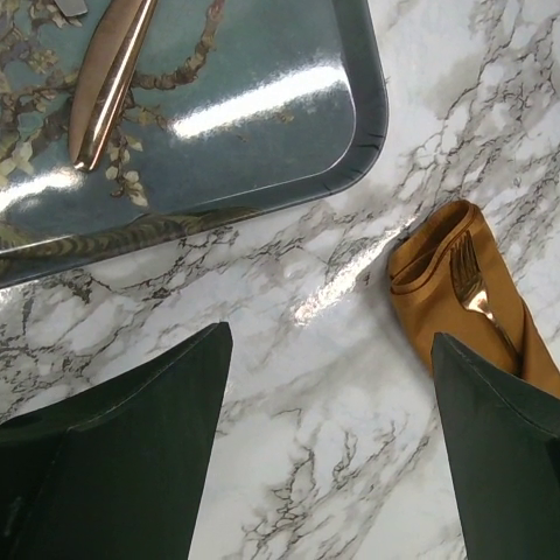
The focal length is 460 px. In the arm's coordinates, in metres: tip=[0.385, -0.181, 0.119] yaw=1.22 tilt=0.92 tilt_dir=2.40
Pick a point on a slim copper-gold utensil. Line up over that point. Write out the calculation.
Slim copper-gold utensil: at (107, 67)
Where the gripper would land: (251, 313)
Error right in the image ~ -0.064 m
Error up in the image ~ 0.109 m
Image right, in the arm's axes = (cos(yaw), sin(yaw)) = (cos(1.22), sin(1.22)) = (0.344, 0.939)
Image up, in the arm's axes = (-sin(yaw), cos(yaw)) = (-0.939, 0.344)
Move = error right * image right + error up * image up = -0.064 * (0.344, 0.939) + 0.109 * (-0.939, 0.344) = (-0.124, -0.023) m
New position = tip + move = (0.385, -0.181) + (-0.124, -0.023) = (0.261, -0.204) m
Length of the move = sqrt((-0.124)**2 + (-0.023)**2) = 0.126 m
Lined up before the move (within 0.02 m)? 0.126 >= 0.02, so no
